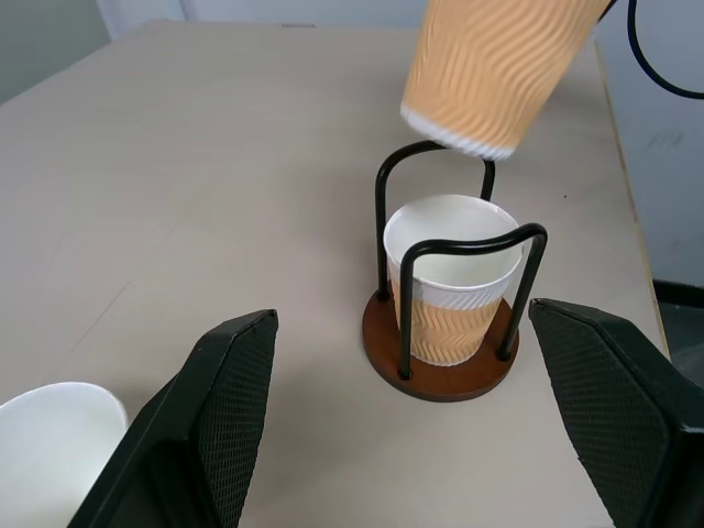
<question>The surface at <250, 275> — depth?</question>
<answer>33.7 centimetres</answer>
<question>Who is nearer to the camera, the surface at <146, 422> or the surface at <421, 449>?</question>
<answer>the surface at <146, 422></answer>
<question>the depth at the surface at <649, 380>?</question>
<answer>6.5 centimetres</answer>
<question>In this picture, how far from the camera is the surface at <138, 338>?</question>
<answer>30.7 centimetres</answer>
